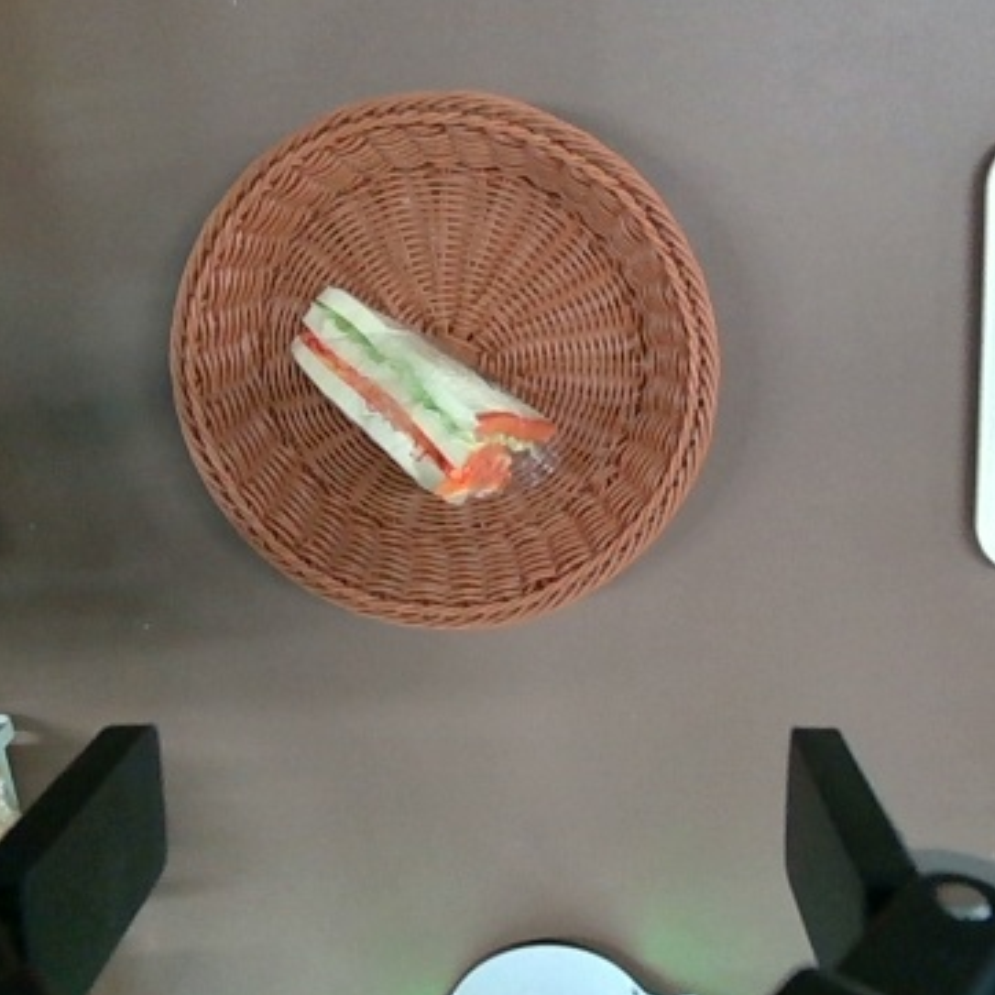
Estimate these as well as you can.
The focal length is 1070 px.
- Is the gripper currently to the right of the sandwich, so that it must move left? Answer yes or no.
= Yes
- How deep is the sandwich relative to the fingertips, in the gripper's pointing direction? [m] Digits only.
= 0.347
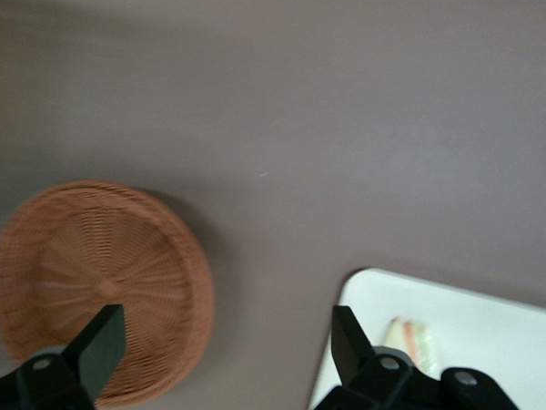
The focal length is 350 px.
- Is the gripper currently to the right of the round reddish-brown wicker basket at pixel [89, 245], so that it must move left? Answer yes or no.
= Yes
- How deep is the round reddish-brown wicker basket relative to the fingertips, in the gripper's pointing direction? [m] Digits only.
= 0.305
